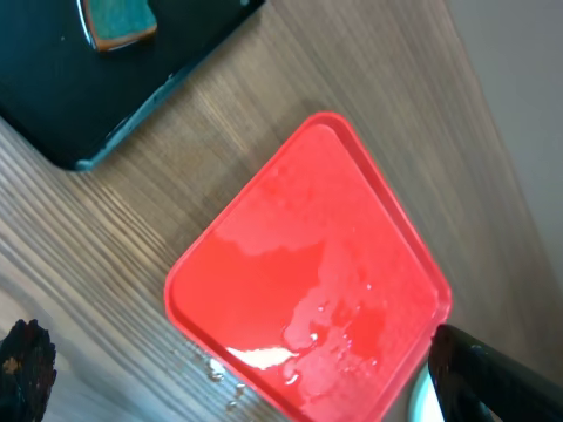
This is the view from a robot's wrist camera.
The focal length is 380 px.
The side offset from the fingertips to the red tray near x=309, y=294 works out to 0.083 m right.
The estimated depth of the red tray from the camera is 0.467 m.
